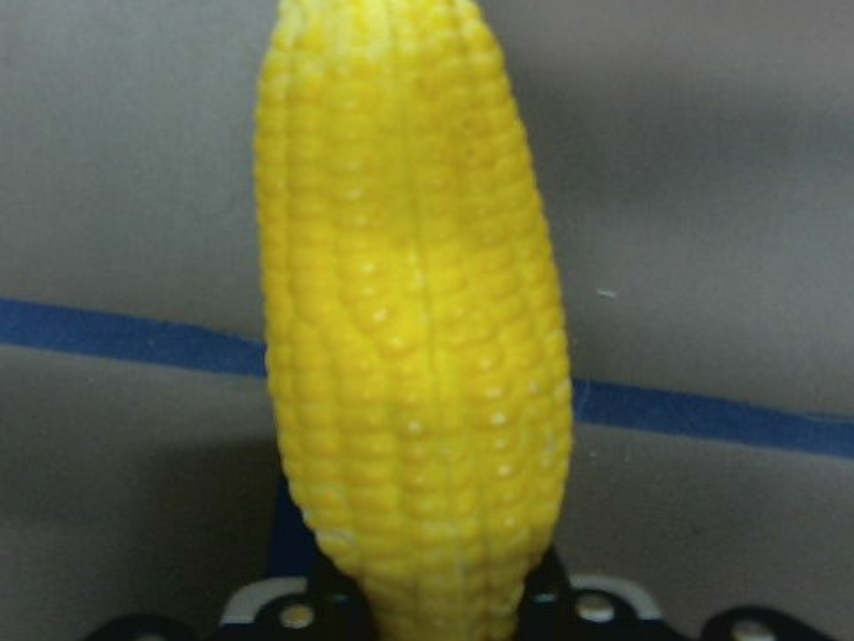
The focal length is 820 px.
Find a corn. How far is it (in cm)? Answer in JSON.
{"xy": [419, 350], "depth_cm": 11.8}
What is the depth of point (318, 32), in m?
0.12
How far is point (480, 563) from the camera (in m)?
0.12
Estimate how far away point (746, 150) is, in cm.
16.8
